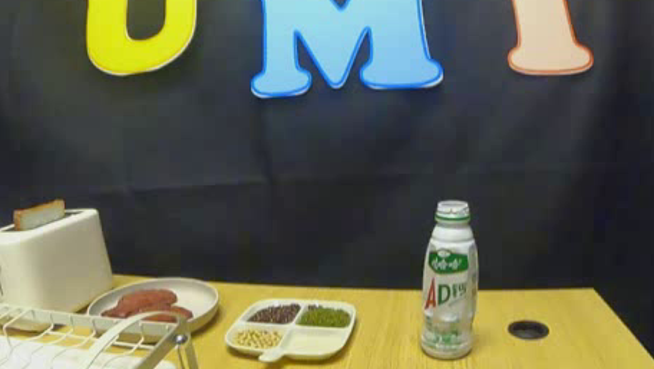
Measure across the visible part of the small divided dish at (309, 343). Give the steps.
True size ~ 16.1 cm
Edges: (228, 329), (353, 329)
Size in pixels = 353 - 228 = 125 px
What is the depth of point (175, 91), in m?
0.819
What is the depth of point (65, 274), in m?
0.641
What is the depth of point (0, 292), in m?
0.547
